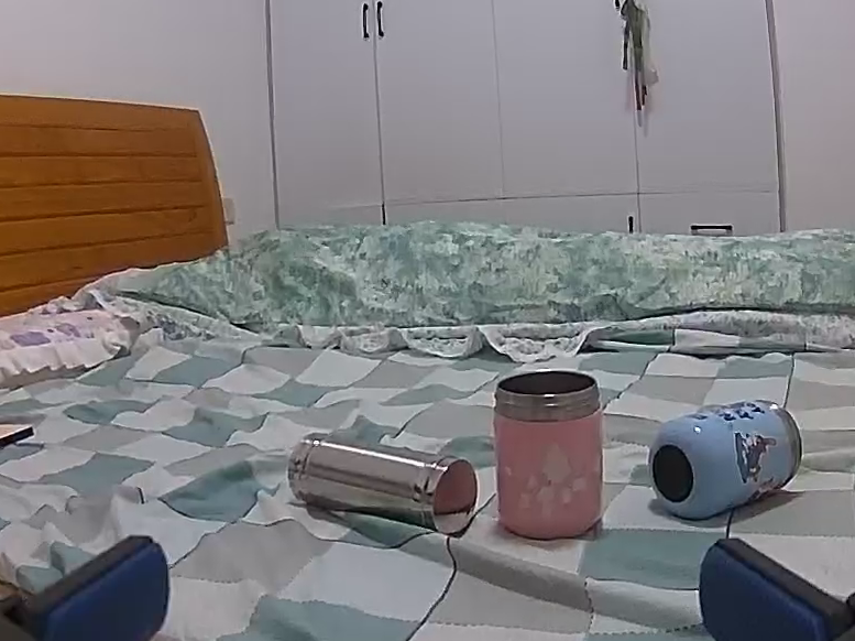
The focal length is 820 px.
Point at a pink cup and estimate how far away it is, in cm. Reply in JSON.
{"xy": [547, 413], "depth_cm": 56.6}
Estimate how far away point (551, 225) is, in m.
2.481
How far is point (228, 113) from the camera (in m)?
2.577
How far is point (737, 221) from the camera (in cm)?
225.8
